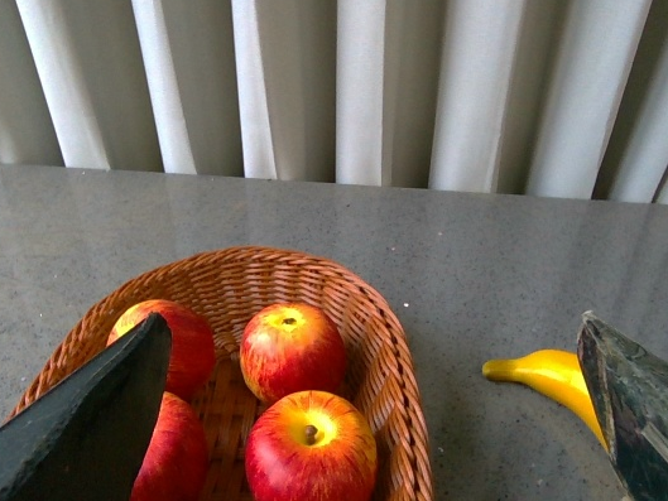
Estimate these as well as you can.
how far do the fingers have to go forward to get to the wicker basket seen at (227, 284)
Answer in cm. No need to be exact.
The remaining forward travel before the fingers are even with the wicker basket seen at (227, 284) is 27 centimetres.
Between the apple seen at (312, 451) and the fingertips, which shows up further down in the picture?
In the picture, the apple seen at (312, 451) appears further down.
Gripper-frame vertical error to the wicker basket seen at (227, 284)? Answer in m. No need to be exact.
In the gripper's frame, the vertical correction needed to align with the wicker basket seen at (227, 284) is 0.19 metres down.
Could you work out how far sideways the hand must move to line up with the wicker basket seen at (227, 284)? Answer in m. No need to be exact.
Centering the tool tip on the wicker basket seen at (227, 284) calls for a sideways translation of 0.09 metres to the left.
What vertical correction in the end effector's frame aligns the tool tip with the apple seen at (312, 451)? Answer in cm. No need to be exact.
The TCP, moving up or down in the end effector's frame to center on the apple seen at (312, 451), needs to go 16 centimetres down.
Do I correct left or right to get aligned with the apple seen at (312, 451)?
The lateral correction needed for the apple seen at (312, 451) is to the left.
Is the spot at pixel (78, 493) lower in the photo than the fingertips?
Yes.
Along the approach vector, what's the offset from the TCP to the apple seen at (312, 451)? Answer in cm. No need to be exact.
Counting only the direction the gripper points, the apple seen at (312, 451) is ahead of the jaw tips by 9 centimetres.
